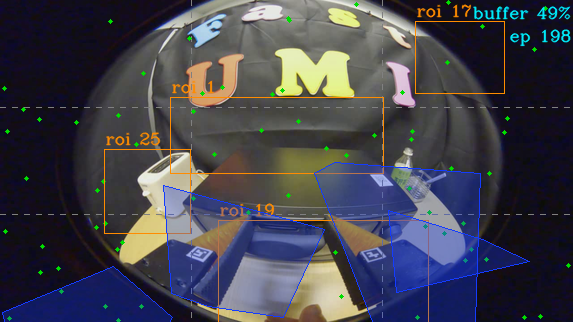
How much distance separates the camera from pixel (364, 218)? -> 5.2 inches
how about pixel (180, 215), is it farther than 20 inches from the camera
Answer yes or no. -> no
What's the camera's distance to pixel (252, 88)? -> 21.3 inches
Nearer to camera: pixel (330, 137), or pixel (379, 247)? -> pixel (379, 247)
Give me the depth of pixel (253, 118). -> 23.7 inches
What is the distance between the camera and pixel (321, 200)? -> 6.4 inches
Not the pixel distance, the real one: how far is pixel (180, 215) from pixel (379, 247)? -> 19.2 inches
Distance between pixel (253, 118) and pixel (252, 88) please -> 6.4 inches
